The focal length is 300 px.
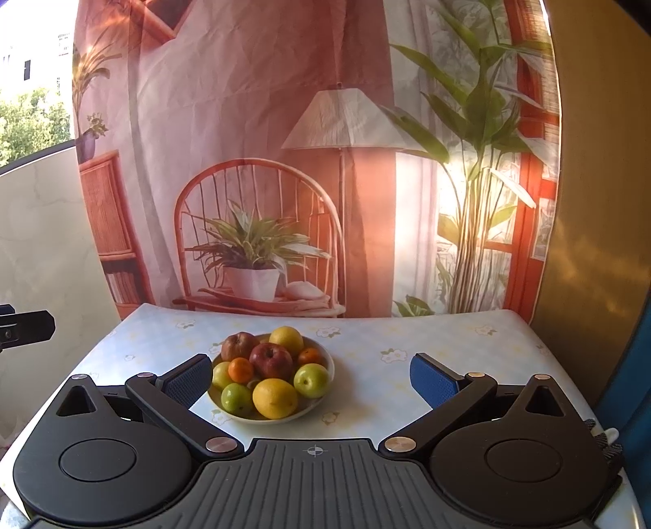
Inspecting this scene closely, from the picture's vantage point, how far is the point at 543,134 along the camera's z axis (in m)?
0.440

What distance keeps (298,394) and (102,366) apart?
1.314 ft

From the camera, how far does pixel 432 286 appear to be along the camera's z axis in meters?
0.652

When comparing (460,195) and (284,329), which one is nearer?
(284,329)

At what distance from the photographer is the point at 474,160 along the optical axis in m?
0.510

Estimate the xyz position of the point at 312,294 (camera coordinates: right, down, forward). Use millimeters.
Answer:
(-1, 22, 693)

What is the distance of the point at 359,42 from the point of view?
434mm

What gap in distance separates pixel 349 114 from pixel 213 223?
37.6 centimetres

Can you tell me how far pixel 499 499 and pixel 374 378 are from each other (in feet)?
1.380

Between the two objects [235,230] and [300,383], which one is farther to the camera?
[235,230]

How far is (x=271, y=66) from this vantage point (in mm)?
480

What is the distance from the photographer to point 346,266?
25.89 inches

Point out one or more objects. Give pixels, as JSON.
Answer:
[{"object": "bowl", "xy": [326, 358]}]

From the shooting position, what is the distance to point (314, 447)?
0.058 m

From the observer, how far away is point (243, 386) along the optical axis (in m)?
0.380

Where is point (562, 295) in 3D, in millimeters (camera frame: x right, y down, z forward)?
(600, 25, 546)

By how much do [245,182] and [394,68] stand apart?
381 mm
